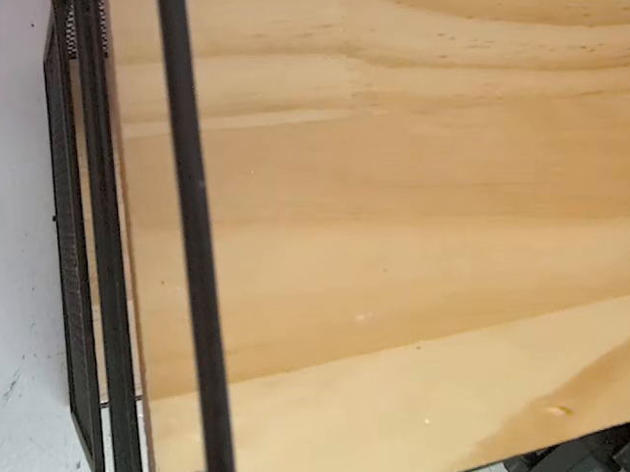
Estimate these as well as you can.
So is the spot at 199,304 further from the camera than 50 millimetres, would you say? Yes
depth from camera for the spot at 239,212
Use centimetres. 16.4 centimetres
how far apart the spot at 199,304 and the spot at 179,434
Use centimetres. 8.4 centimetres
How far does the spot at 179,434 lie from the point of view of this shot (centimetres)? 15.4 centimetres
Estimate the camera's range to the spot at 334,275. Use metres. 0.176 metres
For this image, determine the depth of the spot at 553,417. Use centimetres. 20.6 centimetres
